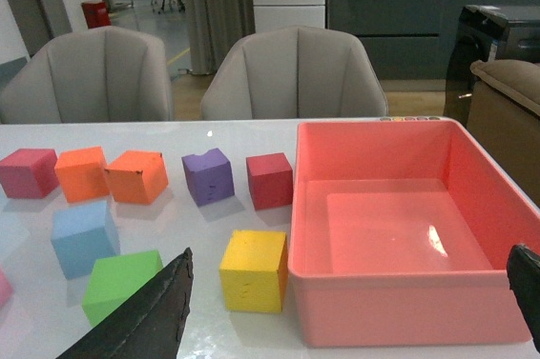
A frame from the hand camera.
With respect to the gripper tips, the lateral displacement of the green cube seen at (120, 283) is eighteen centimetres to the left.
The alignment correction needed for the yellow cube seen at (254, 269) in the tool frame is six centimetres to the left and twenty centimetres down.
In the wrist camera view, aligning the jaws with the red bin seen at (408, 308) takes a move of eight centimetres to the right and twenty centimetres down.
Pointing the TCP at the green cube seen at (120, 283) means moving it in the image down.
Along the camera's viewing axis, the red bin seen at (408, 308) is thirty-three centimetres out.
